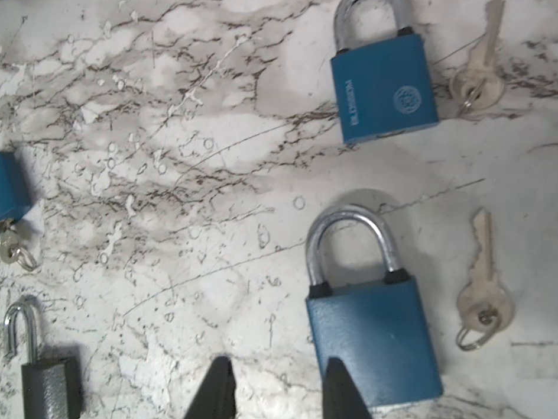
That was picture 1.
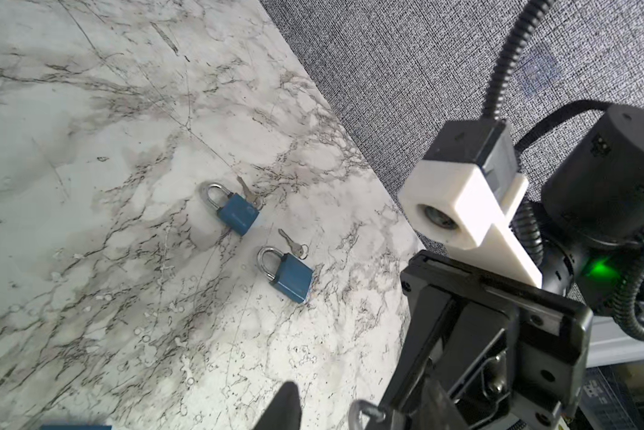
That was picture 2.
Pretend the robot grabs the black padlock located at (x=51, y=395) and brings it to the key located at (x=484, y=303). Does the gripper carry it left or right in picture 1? Right.
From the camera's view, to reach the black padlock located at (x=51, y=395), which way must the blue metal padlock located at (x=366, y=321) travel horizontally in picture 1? Left.
